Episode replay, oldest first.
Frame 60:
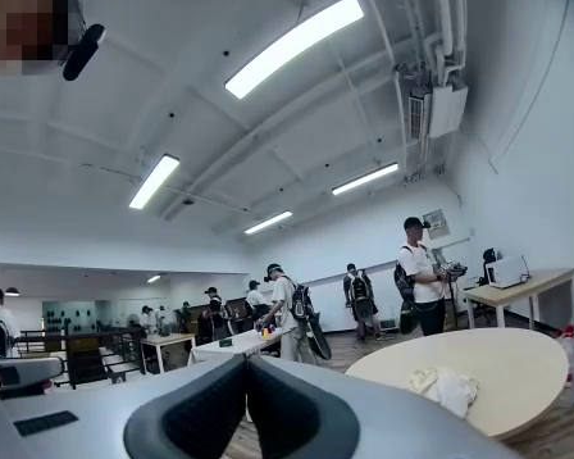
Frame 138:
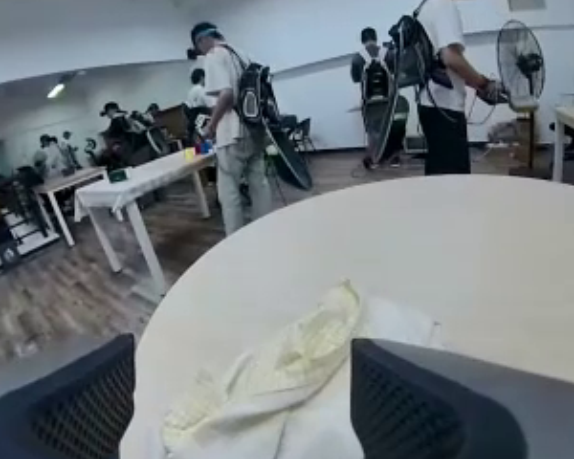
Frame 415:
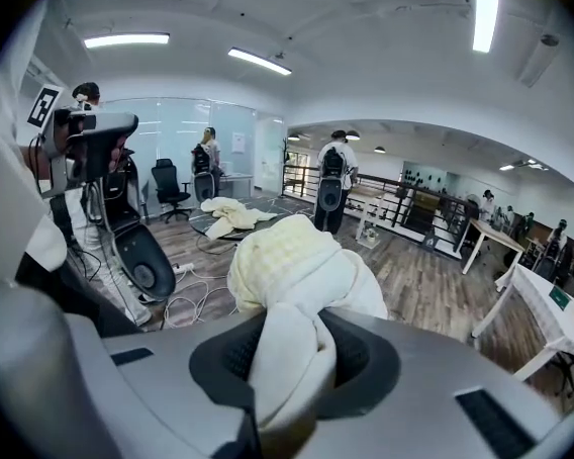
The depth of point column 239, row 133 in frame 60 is 312 cm.
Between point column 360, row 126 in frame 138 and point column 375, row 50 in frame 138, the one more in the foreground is point column 375, row 50 in frame 138.
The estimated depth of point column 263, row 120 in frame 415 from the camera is 419 cm.
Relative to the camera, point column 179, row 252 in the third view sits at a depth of 168 cm.
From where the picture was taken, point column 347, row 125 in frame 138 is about 484 cm away.
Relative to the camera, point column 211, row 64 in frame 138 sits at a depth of 156 cm.
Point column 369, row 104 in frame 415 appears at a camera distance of 258 cm.
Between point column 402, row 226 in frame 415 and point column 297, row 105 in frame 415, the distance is 464 cm.
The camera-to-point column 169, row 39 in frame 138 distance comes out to 462 cm.
